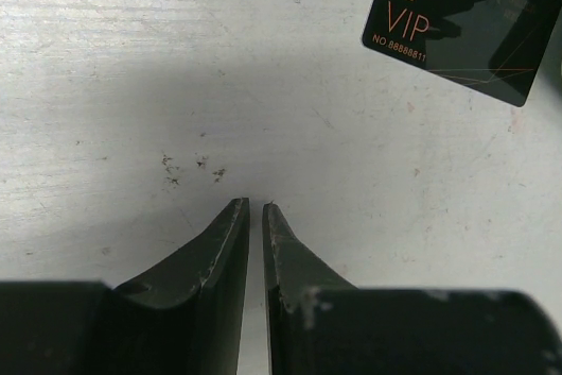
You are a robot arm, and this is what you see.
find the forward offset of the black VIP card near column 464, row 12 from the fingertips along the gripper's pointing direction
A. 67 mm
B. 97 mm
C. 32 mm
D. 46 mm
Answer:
A.
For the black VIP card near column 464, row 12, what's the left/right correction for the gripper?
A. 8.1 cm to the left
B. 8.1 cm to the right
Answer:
B.
